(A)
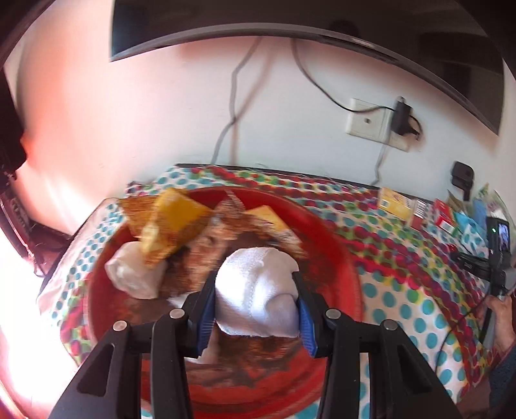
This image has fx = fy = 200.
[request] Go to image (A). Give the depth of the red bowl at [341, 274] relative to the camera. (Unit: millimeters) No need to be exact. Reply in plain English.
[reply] The estimated depth of the red bowl at [341, 274] from the camera is 224 mm.
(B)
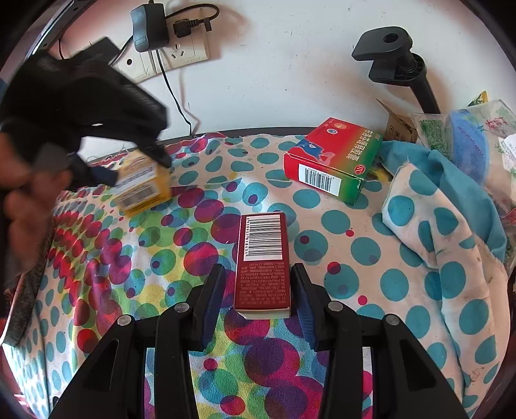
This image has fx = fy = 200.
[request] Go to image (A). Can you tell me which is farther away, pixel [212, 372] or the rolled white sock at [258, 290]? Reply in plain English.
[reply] For pixel [212, 372] versus the rolled white sock at [258, 290], the deeper object is pixel [212, 372].
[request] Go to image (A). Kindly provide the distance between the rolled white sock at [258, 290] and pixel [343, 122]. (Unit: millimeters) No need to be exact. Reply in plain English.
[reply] The 3D distance between the rolled white sock at [258, 290] and pixel [343, 122] comes to 414 mm.
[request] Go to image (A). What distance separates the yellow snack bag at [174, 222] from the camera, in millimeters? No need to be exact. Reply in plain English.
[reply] The depth at the yellow snack bag at [174, 222] is 222 mm.
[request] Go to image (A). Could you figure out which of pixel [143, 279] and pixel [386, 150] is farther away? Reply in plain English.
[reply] Between pixel [143, 279] and pixel [386, 150], the object deeper in the scene is pixel [386, 150].
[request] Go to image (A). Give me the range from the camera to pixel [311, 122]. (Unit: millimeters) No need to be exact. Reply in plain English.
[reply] From where the picture was taken, pixel [311, 122] is about 375 mm away.
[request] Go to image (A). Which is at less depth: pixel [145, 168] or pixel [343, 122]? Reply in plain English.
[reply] Of pixel [145, 168] and pixel [343, 122], nearest the camera position is pixel [343, 122].
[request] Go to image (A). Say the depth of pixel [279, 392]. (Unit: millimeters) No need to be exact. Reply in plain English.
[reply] Pixel [279, 392] sits 136 mm from the camera.
